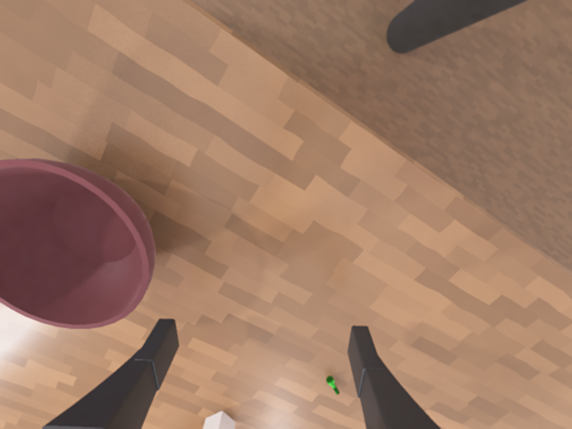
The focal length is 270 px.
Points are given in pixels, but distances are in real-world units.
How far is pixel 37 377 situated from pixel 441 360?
0.995ft

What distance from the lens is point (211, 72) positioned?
0.125m

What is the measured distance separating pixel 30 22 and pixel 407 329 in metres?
0.263

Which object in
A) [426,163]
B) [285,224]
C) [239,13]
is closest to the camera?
[285,224]

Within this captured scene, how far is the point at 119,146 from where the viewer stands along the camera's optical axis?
5.46 inches

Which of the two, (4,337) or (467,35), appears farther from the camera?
(467,35)

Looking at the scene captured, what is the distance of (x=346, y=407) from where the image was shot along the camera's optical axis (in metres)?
0.215

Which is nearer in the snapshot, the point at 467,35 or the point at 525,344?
the point at 525,344

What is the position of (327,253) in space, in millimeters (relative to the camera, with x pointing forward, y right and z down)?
(161, 25, 23)

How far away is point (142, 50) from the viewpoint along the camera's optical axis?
0.401 feet

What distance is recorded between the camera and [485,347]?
0.189 m

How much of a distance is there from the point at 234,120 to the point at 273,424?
0.241 meters

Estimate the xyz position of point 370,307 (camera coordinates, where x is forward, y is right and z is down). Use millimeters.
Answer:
(176, 55, 61)

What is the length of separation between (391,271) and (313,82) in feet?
2.206

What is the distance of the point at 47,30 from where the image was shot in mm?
120

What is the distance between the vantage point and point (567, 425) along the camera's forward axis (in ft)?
0.724

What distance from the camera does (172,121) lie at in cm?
13.4
